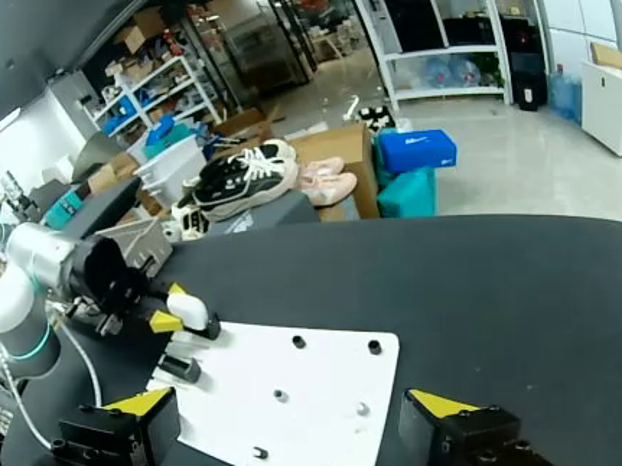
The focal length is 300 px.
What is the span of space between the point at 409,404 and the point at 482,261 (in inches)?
10.77

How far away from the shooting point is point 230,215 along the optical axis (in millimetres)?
836

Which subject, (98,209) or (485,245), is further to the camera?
(98,209)

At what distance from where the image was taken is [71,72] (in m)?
3.453

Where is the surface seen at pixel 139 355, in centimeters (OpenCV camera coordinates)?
(-26.0, 17.8, 38.0)

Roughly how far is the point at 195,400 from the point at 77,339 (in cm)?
42.8

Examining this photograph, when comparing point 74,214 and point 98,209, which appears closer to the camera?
point 98,209

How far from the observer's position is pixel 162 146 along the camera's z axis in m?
2.458

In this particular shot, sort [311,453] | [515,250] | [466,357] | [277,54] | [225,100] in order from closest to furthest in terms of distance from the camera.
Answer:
[311,453], [466,357], [515,250], [225,100], [277,54]

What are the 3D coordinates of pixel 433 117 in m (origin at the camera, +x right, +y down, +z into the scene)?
(1.094, -1.066, 2.449)

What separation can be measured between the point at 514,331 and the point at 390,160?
1121mm

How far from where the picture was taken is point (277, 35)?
418.9 centimetres

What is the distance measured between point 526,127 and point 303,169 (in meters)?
2.070

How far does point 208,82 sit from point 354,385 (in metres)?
3.667

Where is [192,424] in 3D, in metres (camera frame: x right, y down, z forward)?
(-0.126, 0.202, 0.260)

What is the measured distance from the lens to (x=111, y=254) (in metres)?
0.323

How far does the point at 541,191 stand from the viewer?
1.375m

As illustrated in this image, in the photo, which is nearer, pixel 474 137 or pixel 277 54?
pixel 474 137

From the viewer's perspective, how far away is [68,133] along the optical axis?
11.714ft

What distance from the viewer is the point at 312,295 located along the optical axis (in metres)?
0.359

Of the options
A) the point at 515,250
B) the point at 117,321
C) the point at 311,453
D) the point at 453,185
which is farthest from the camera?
the point at 453,185

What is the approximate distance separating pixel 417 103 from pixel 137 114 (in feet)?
11.708

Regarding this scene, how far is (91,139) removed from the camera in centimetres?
320.6
